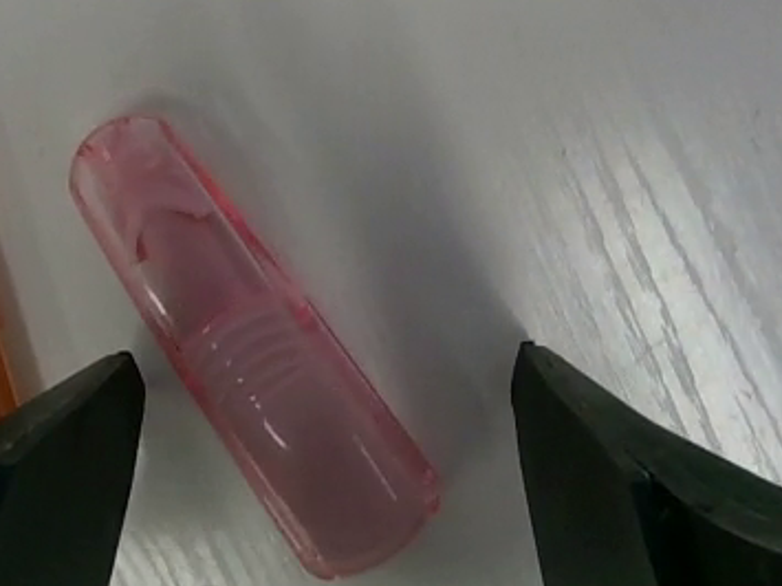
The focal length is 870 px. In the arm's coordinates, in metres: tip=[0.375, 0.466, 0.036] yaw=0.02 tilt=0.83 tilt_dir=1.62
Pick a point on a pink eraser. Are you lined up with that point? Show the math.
Pink eraser: at (349, 490)
Going straight down, the gripper lands at: (326, 367)
Offset right in the image ≈ 0.005 m
Offset up in the image ≈ -0.018 m
Image right, in the arm's axes = (cos(yaw), sin(yaw)) = (cos(0.02), sin(0.02)) = (1.000, 0.020)
Image up, in the arm's axes = (-sin(yaw), cos(yaw)) = (-0.020, 1.000)
Move = offset right * image right + offset up * image up = 0.005 * (1.000, 0.020) + (-0.018) * (-0.020, 1.000) = (0.005, -0.018) m
New position = tip + move = (0.375, 0.466) + (0.005, -0.018) = (0.380, 0.448) m
Distance to move = sqrt(0.005^2 + (-0.018)^2) = 0.019 m
Lined up (within 0.02 m)? 0.019 < 0.02, so yes
